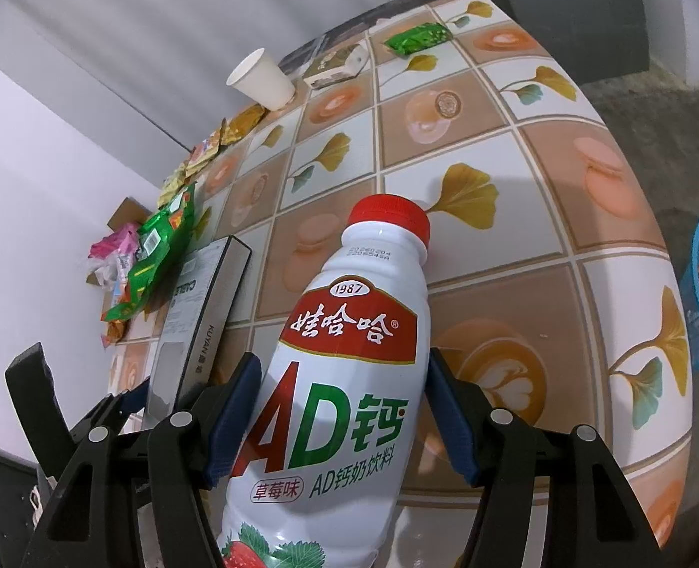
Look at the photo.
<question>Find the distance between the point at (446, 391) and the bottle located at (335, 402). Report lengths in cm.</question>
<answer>~3.5 cm</answer>
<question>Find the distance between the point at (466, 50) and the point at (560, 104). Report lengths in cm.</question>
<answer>~13.2 cm</answer>
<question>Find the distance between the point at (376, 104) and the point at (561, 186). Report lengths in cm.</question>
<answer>~18.9 cm</answer>
